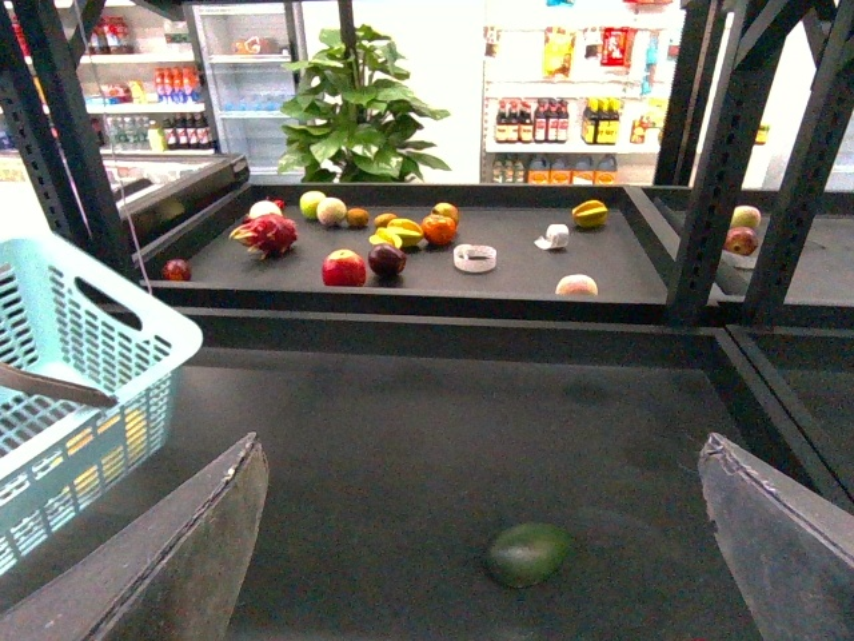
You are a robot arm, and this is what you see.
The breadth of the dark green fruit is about 0.07 m.
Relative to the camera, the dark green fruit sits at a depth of 0.53 m.
